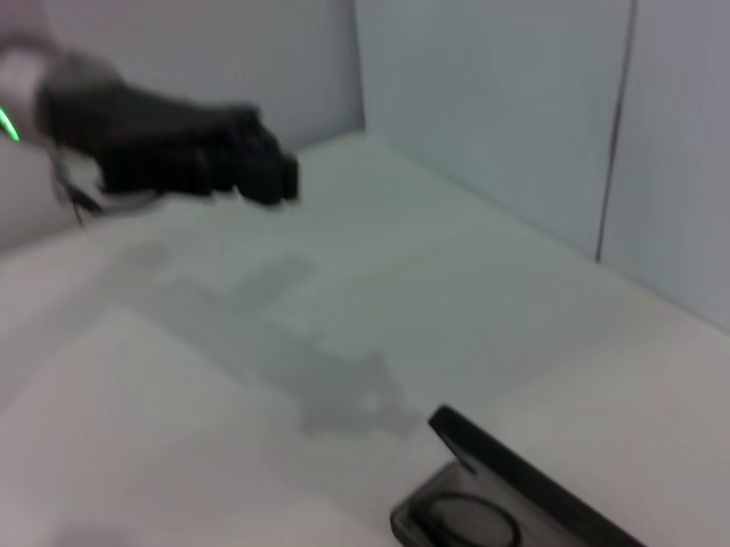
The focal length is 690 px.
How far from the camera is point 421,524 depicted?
459 mm

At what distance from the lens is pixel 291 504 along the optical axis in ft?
1.577

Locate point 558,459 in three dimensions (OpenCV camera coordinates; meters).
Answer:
(0.134, 0.133, 0.501)

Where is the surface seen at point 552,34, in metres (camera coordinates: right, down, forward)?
(0.165, -0.221, 0.640)

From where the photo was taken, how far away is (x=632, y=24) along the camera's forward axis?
0.565m

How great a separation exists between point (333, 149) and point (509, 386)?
0.471 metres

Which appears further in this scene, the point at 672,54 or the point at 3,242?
the point at 3,242

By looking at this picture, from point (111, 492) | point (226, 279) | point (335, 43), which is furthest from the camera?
point (335, 43)

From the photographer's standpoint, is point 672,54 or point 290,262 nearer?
point 672,54

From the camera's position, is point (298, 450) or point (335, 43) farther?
point (335, 43)

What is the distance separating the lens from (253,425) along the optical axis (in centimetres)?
55.9

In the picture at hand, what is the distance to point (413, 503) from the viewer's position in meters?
0.472

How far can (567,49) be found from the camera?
2.076 feet

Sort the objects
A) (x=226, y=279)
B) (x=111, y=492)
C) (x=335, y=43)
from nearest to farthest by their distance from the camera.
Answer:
1. (x=111, y=492)
2. (x=226, y=279)
3. (x=335, y=43)

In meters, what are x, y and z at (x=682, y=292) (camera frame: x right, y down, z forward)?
(0.280, 0.015, 0.629)

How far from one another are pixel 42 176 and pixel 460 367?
1.780 feet

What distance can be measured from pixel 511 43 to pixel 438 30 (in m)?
0.111

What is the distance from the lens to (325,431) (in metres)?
0.543

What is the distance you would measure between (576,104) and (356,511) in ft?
1.367

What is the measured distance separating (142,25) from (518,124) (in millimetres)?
436

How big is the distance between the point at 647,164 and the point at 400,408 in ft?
0.994

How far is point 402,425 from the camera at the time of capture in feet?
1.744

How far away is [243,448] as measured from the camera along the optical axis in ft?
1.767
